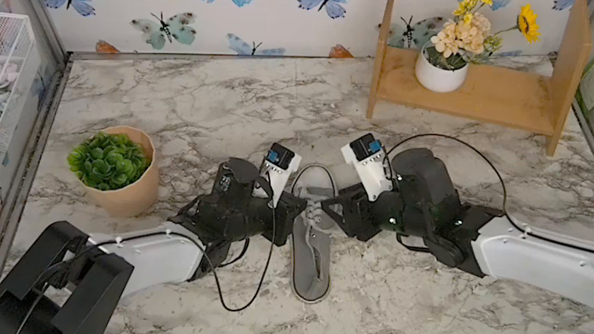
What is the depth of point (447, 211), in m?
0.696
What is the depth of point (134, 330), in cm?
85.3
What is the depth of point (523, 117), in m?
1.039
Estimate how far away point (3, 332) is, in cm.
46.1
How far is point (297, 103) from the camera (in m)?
1.151
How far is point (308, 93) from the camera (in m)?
1.165
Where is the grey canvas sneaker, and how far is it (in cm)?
(311, 247), 89.2 cm
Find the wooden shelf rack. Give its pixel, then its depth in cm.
(538, 96), 106.5 cm
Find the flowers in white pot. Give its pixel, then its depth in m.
(469, 37), 0.924 m
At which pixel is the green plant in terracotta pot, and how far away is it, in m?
(118, 164), 0.905 m
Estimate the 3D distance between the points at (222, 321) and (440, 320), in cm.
35.1
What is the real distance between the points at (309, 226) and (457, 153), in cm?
35.8
